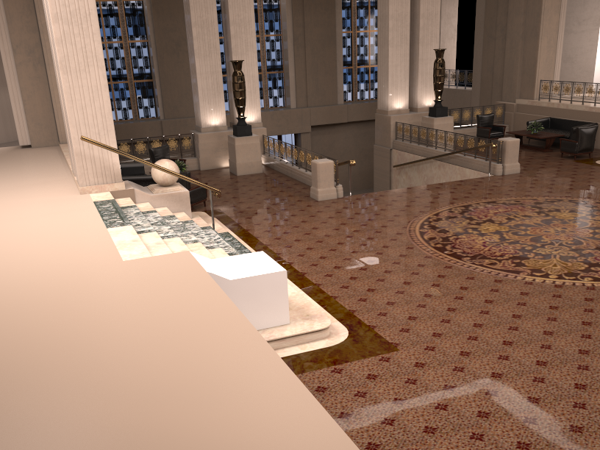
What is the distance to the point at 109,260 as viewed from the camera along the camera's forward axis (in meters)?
7.46

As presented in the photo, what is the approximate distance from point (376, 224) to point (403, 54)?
31.1 ft

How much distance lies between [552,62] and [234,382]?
19.6m

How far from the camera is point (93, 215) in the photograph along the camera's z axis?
376 inches

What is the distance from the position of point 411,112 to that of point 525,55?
13.9 ft

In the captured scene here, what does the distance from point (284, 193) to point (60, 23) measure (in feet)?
19.8

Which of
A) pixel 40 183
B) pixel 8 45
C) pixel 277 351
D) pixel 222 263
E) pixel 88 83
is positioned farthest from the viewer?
pixel 8 45

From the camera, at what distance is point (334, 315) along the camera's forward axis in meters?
8.04

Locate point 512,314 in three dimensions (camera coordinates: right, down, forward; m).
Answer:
(2.60, 1.09, 7.84)

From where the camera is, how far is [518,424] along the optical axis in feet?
18.2

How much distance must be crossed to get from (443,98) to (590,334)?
65.2ft

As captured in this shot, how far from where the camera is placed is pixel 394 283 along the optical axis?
356 inches

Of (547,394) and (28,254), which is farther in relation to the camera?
(28,254)

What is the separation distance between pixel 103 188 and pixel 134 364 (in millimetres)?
6735

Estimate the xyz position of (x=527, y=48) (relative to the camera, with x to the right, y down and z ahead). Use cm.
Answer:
(721, -555, 2126)

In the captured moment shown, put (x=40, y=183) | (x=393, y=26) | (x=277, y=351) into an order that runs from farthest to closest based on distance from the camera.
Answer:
1. (x=393, y=26)
2. (x=40, y=183)
3. (x=277, y=351)

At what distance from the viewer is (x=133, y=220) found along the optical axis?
31.9 ft

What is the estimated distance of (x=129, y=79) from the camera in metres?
24.1

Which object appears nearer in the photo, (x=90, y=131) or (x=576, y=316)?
(x=576, y=316)

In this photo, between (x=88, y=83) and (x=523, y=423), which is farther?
(x=88, y=83)

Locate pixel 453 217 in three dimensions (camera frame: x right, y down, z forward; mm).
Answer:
(2890, -137, 12289)

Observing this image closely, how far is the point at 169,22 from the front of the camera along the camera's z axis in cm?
2363

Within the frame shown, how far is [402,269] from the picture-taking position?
31.4 feet
